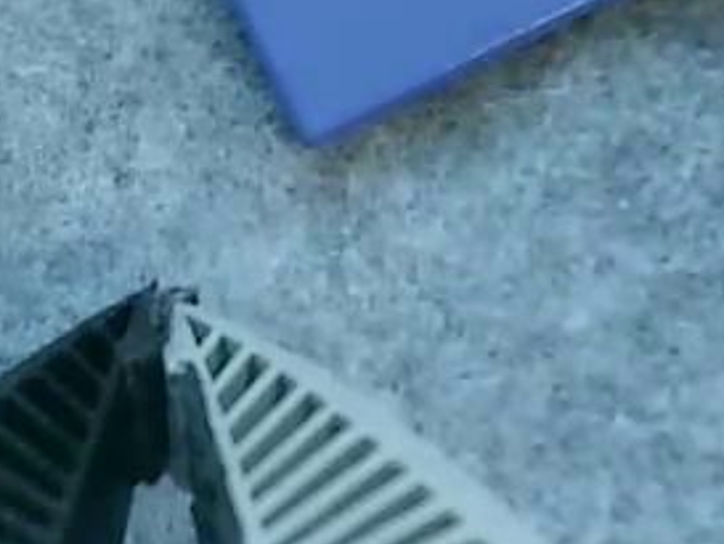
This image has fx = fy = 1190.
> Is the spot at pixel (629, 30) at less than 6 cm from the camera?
no
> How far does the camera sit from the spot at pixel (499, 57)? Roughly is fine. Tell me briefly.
Close to 13 cm.
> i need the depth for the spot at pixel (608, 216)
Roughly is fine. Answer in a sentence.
That's 13 cm.
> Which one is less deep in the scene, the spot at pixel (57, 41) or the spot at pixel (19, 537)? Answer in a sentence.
The spot at pixel (19, 537) is nearer.
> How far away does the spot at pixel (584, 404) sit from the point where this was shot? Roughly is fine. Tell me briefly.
13 cm from the camera.
